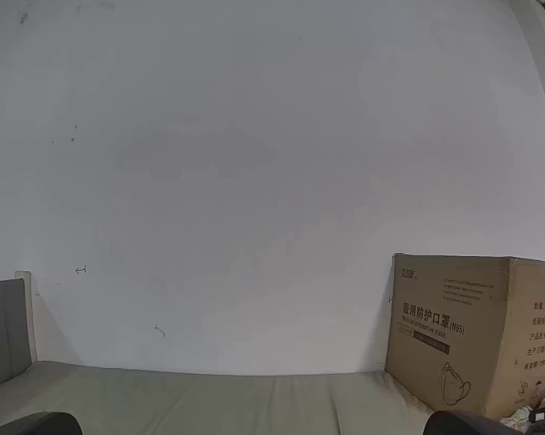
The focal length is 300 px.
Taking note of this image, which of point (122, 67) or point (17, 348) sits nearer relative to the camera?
point (17, 348)

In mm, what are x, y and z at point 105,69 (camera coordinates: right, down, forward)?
(-709, -692, 1120)

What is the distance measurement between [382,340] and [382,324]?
0.069 meters

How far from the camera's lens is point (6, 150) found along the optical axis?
3.330 feet

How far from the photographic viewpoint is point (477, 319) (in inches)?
25.91

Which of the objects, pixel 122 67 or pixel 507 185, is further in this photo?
pixel 507 185

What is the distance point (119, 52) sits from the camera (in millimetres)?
1138

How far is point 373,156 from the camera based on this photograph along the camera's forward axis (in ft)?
3.969

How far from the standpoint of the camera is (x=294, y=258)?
112.0cm

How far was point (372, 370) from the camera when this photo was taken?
1106 millimetres

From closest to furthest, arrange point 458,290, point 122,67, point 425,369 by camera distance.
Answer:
point 458,290
point 425,369
point 122,67

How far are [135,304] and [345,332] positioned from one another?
2.712ft

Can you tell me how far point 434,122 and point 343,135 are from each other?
0.479 metres

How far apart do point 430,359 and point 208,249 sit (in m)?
0.867

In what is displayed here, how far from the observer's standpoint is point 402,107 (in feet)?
4.115

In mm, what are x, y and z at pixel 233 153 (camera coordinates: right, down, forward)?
(-146, -249, 1140)

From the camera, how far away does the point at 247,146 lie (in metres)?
1.151

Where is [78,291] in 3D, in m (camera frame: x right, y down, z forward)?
(-0.762, 0.262, 0.993)

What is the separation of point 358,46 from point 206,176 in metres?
0.948

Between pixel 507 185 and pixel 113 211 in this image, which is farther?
pixel 507 185

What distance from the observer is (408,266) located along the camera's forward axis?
1074mm

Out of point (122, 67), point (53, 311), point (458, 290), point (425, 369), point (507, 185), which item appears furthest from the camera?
point (507, 185)

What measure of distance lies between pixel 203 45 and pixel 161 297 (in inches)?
42.36
